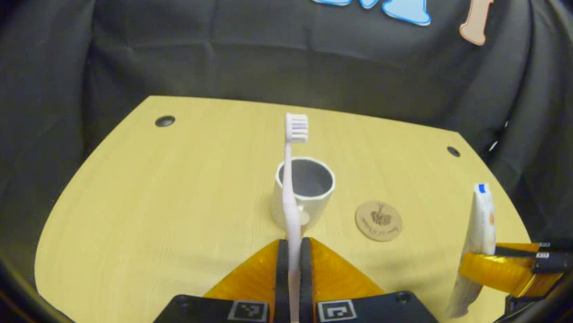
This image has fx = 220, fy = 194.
> Can you see the desktop?
yep
> I need to know which is nearer the camera, the spot at pixel (205, 228) or the toothbrush.
the toothbrush
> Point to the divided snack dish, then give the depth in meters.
I can't find the divided snack dish in this picture.
> Please report the distance between the lens and the spot at pixel (315, 278). Report lengths in meters.
approximately 0.094 m
